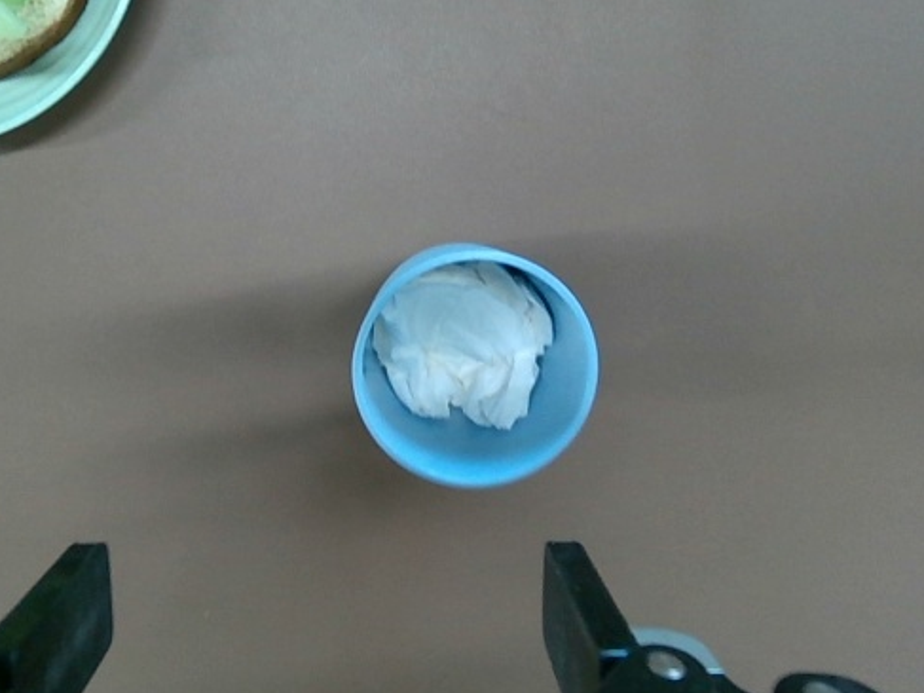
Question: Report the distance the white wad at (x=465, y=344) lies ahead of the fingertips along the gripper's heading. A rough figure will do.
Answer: 12 cm.

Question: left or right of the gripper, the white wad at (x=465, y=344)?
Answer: Right.

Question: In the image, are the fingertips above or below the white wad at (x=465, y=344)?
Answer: Below.

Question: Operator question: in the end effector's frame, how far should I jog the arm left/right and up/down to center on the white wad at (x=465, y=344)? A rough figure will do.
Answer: Right 4 cm, up 3 cm.

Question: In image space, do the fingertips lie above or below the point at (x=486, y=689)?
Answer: Above.

